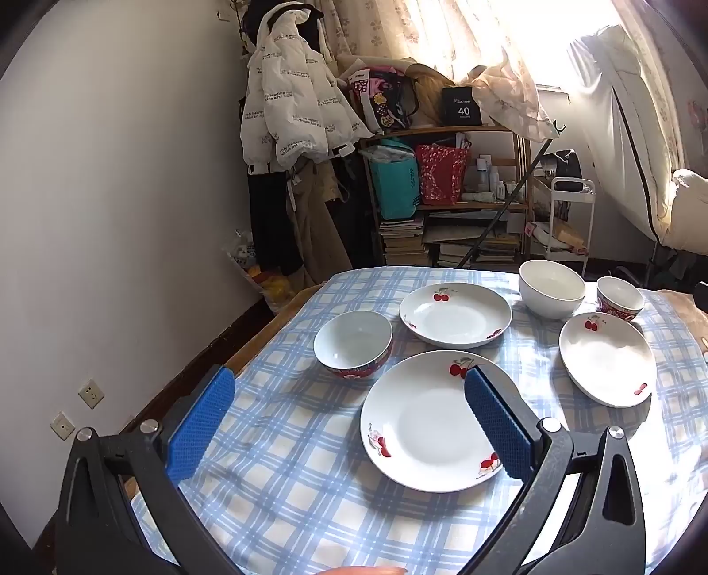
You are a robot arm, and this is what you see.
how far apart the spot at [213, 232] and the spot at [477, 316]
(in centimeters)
Estimated: 110.1 cm.

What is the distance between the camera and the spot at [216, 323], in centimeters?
Estimated at 116.0 cm.

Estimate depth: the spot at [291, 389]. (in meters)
I'd say 0.377 m.

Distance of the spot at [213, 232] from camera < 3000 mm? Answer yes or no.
yes

